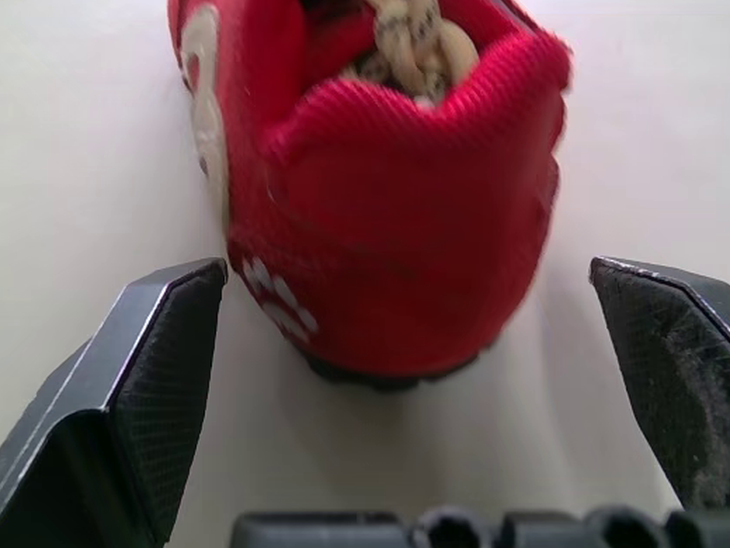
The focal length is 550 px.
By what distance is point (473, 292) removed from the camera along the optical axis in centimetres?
8.1

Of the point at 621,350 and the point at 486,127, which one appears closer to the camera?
the point at 486,127

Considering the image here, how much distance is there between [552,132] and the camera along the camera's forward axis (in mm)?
72

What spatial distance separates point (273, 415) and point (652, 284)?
6.9 centimetres

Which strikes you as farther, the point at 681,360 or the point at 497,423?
the point at 497,423

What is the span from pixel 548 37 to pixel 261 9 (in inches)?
1.61

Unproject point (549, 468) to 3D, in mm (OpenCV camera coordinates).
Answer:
(33, 35, 99)

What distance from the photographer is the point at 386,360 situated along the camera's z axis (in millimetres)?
88

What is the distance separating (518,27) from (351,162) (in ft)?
0.15

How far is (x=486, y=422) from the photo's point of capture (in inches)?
4.10

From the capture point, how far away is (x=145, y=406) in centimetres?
6.6

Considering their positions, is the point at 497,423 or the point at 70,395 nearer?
the point at 70,395

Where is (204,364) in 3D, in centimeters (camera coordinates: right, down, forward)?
(-2.6, 1.5, 8.9)

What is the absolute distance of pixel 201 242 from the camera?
0.414 ft

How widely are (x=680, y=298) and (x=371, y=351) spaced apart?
4.5 cm

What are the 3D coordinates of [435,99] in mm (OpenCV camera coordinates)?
(11, -28, 86)

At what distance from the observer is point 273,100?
7.6 centimetres

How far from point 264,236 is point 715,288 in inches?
2.49

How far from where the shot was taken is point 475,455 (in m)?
0.10

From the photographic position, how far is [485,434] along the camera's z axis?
0.338 ft
